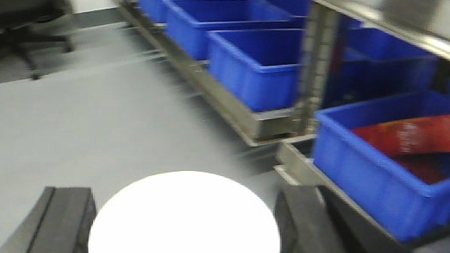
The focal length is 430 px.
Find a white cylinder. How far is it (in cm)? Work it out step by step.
Pixel: (195, 225)
Edges: (89, 246), (279, 246)
Size in pixels = 279 − 89 = 190 px
Physical size ≈ 4.4 cm
Distance from the camera = focal length × physical size ÷ size in pixels = 430 × 4.4 ÷ 190 = 10.0 cm
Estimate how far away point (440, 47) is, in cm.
73.7
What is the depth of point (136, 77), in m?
2.34
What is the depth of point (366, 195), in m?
1.07
